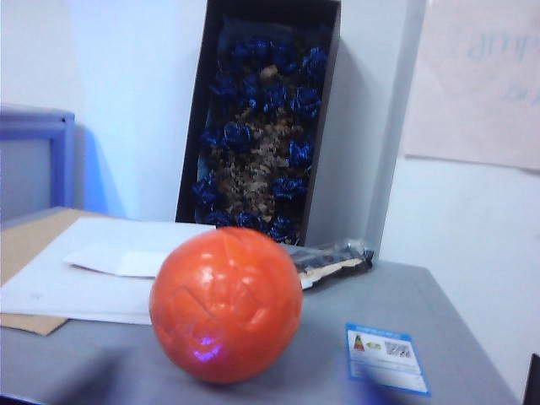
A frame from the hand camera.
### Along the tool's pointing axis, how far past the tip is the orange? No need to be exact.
6 centimeters in the pointing direction.

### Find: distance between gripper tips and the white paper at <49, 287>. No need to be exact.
22 centimeters.

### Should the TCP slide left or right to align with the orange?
Confirmed: left.

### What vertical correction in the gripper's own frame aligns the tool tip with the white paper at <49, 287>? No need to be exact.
It's 11 centimeters down in the gripper's frame.

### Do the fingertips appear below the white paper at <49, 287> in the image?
Yes.

